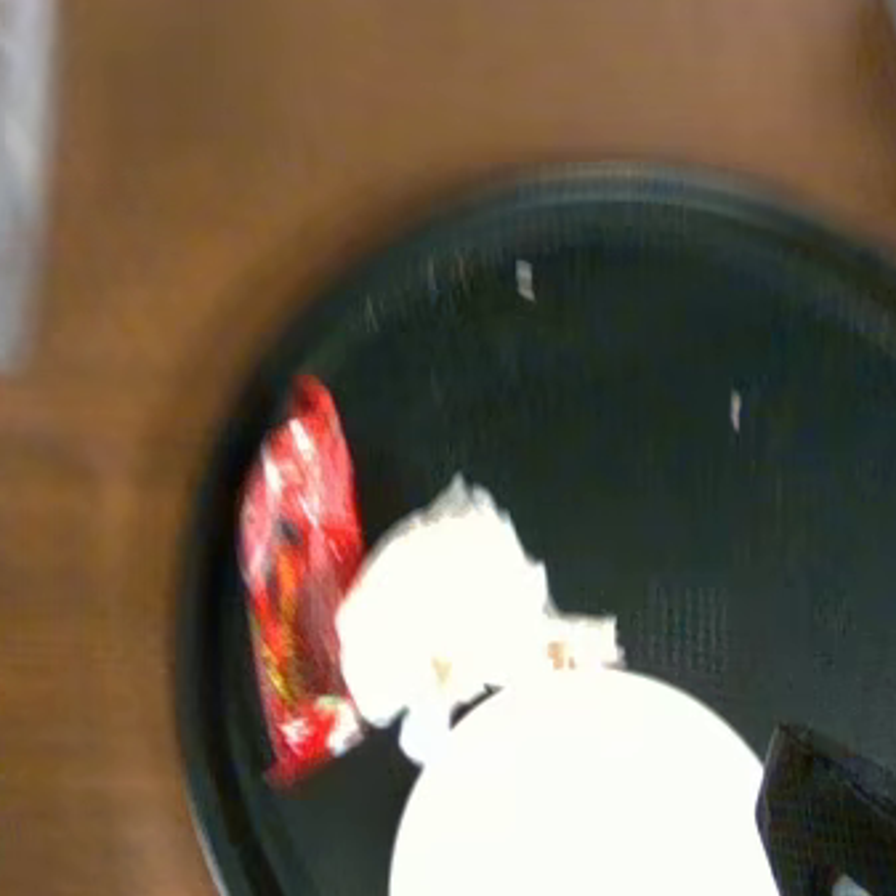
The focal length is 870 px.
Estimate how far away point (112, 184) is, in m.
0.335
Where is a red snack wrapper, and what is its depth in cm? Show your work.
Location: (301, 533)
Endpoints: (245, 580), (349, 580)
Size in the image = 349 - 245 = 104 px
Physical size ~ 3.2 cm
Depth = focal length * physical size / size in the image = 870 * 3.2 / 104 = 26.8 cm
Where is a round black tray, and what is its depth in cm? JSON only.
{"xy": [862, 564], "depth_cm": 32.9}
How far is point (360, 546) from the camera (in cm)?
30.0
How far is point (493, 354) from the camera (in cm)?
33.1
